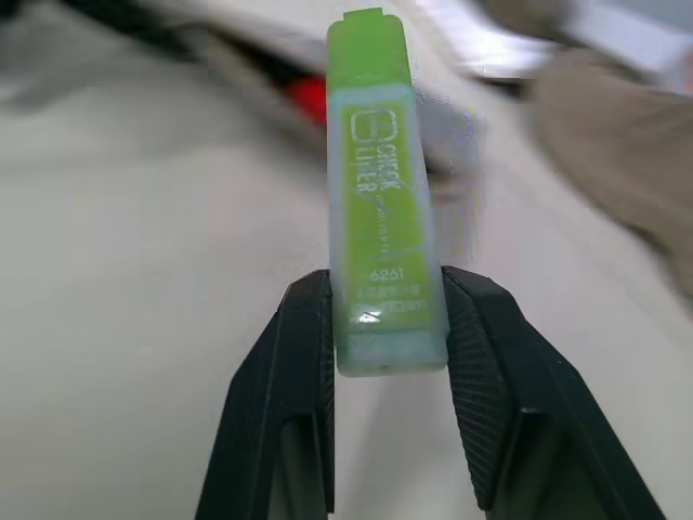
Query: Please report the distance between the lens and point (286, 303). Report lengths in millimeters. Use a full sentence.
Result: The estimated depth of point (286, 303) from the camera is 78 mm.
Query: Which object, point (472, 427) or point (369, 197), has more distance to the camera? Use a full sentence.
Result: Of the pair point (472, 427) and point (369, 197), the one farther out is point (369, 197).
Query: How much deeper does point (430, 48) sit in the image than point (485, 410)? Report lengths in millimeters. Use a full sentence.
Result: The offset in depth of point (430, 48) relative to point (485, 410) is 338 mm.
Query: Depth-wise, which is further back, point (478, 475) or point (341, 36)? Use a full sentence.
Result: Of point (478, 475) and point (341, 36), the one with the larger depth is point (341, 36).
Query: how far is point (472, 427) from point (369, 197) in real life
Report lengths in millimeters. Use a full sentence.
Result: A string stretched from point (369, 197) to point (472, 427) would measure 51 mm.
